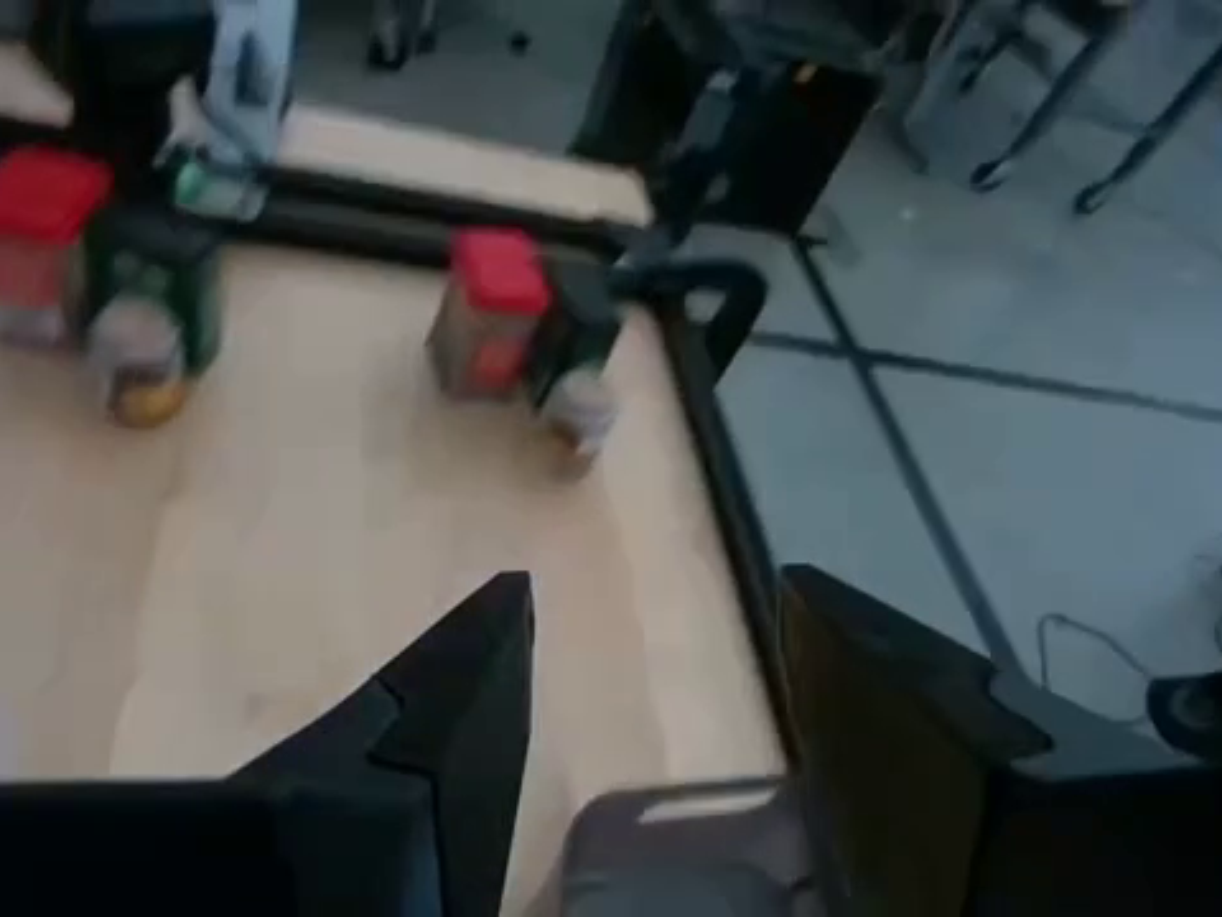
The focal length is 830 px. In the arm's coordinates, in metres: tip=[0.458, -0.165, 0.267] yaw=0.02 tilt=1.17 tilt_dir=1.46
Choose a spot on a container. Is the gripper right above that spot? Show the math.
Container: pixel (39, 194)
Spot straight below the gripper: below the image
Error right in the image ≈ -0.226 m
Error up in the image ≈ 0.303 m
Image right, in the arm's axes = (cos(yaw), sin(yaw)) = (cos(0.02), sin(0.02)) = (1.000, 0.020)
Image up, in the arm's axes = (-sin(yaw), cos(yaw)) = (-0.020, 1.000)
Move = error right * image right + error up * image up = -0.226 * (1.000, 0.020) + 0.303 * (-0.020, 1.000) = (-0.232, 0.298) m
New position = tip + move = (0.458, -0.165) + (-0.232, 0.298) = (0.226, 0.133) m
Length of the move = sqrt((-0.232)^2 + 0.298^2) = 0.378 m
Lined up (within 0.02 m)? 0.378 >= 0.02, so no
